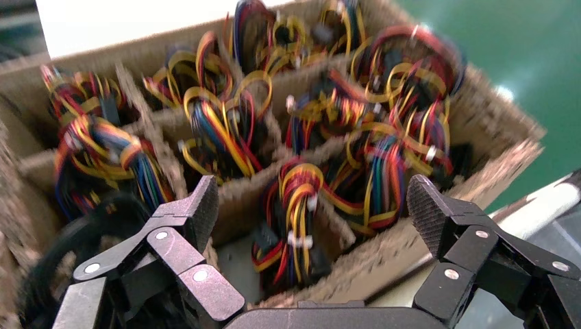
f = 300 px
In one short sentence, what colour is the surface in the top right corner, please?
The surface in the top right corner is green.

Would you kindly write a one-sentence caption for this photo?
A gripper reaches over a divided cardboard box filled with bundles of colourful wires.

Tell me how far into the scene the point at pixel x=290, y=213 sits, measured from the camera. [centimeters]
I'd estimate 18.3 cm.

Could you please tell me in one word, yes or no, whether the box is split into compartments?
Yes

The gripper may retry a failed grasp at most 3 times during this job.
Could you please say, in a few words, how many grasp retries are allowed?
At most 3 retries

